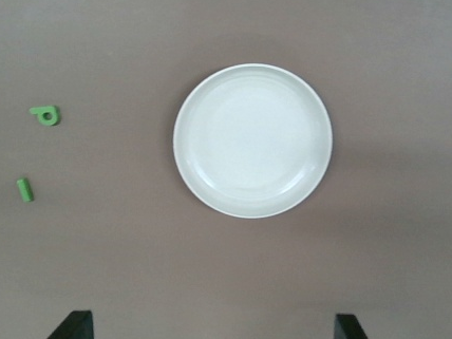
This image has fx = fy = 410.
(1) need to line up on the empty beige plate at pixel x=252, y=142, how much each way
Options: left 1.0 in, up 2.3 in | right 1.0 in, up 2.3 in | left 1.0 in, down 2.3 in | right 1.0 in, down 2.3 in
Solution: right 1.0 in, up 2.3 in
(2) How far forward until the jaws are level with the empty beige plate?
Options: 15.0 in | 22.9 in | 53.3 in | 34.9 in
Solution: 15.0 in
